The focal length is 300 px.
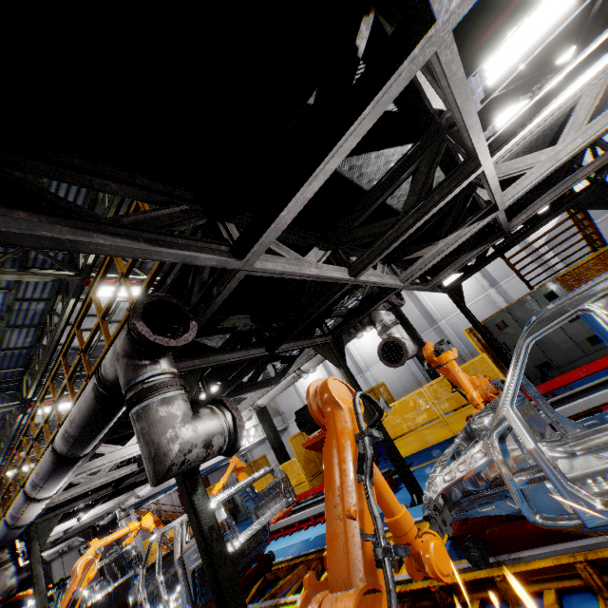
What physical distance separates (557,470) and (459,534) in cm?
132

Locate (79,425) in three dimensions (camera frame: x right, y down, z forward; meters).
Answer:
(-2.65, 1.43, 3.59)

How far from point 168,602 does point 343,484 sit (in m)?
6.58

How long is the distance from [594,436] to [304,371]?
5.31m

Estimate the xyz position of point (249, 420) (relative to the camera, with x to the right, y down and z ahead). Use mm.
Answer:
(-6778, 14439, 37719)

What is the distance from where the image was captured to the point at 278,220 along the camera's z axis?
2320 mm

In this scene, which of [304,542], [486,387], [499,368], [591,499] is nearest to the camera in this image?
[591,499]

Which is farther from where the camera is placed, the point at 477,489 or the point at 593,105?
the point at 593,105

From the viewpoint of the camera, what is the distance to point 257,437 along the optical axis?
1182 inches

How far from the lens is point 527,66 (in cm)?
325

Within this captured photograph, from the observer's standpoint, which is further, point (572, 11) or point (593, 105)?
point (593, 105)

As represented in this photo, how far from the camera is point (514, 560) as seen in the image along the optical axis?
263 centimetres

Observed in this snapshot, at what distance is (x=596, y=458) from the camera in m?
3.19

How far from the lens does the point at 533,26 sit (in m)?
2.60

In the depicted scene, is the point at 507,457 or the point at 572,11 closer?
the point at 507,457

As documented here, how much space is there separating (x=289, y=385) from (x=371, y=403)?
19.8 feet

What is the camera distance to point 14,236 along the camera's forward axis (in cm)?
144

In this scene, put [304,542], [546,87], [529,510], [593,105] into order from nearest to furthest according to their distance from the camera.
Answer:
[529,510] < [546,87] < [593,105] < [304,542]

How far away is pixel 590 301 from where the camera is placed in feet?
7.39

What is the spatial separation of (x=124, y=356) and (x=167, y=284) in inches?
36.8

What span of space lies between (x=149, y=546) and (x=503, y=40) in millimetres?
9659

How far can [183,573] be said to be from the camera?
5.24 m

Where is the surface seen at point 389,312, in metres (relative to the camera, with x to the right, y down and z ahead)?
(1.76, 0.17, 6.30)
